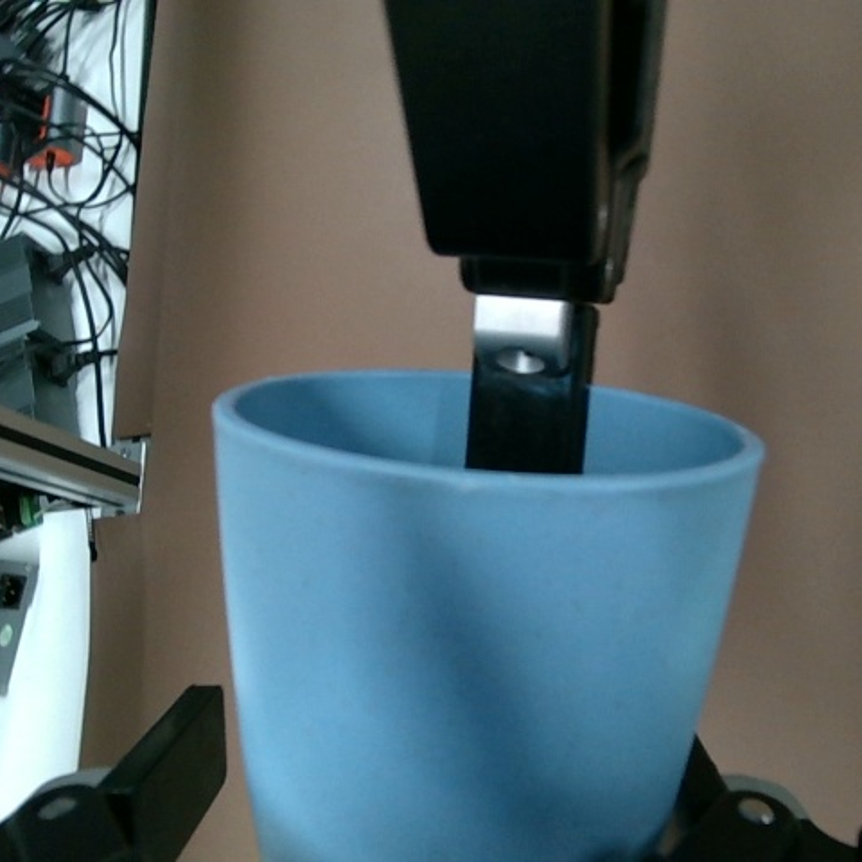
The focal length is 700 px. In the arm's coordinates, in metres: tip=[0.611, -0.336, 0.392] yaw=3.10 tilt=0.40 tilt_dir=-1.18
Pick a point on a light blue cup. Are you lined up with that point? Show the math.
Light blue cup: pixel (473, 650)
Where the gripper would land: (432, 701)
Gap right in the picture ≈ 0.025 m
Gap up in the picture ≈ 0.013 m
Picture right, in the arm's axes = (cos(yaw), sin(yaw)) = (cos(3.10), sin(3.10)) = (-0.999, 0.042)
Picture up, in the arm's axes = (-sin(yaw), cos(yaw)) = (-0.042, -0.999)
Move = gap right * picture right + gap up * picture up = 0.025 * (-0.999, 0.042) + 0.013 * (-0.042, -0.999) = (-0.026, -0.012) m
Target = tip + move = (0.611, -0.336) + (-0.026, -0.012) = (0.585, -0.348) m
Distance to move = sqrt((-0.026)^2 + (-0.012)^2) = 0.029 m
Lined up (within 0.02 m)? 0.029 >= 0.02, so no
